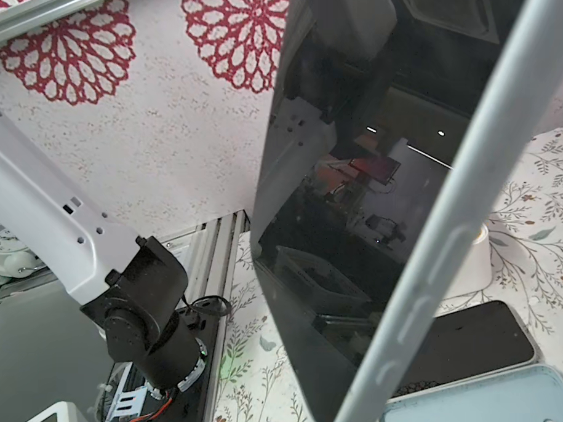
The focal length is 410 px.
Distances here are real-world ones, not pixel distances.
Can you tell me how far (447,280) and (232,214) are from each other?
693 mm

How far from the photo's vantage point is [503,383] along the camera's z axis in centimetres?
32.9

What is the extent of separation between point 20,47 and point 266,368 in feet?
1.792

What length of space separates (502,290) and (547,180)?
7.66 inches

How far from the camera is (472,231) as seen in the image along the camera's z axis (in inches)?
2.37

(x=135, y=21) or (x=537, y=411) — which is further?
(x=135, y=21)

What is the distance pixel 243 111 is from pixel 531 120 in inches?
24.85

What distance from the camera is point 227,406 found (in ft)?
1.370

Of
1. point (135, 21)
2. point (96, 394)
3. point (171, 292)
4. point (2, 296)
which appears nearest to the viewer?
point (171, 292)

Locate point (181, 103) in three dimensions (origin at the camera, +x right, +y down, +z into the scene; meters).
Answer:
(-0.152, -0.154, 0.657)

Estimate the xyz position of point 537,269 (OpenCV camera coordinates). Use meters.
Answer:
(0.267, 0.057, 0.410)

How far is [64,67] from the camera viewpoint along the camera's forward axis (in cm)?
63.3

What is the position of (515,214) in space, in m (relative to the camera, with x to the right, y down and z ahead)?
(0.287, 0.004, 0.485)

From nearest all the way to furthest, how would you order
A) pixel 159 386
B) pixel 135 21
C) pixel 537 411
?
pixel 537 411
pixel 159 386
pixel 135 21

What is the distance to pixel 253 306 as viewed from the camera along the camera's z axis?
53.0cm

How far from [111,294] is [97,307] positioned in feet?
0.074

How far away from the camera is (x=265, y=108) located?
26.05 inches

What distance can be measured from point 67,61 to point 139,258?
14.97 inches

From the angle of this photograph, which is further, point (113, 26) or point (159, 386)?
point (113, 26)

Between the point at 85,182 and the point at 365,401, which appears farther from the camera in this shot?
the point at 85,182

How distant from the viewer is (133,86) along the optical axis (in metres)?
0.645

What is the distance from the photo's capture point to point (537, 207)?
0.482 m

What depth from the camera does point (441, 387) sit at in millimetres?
339
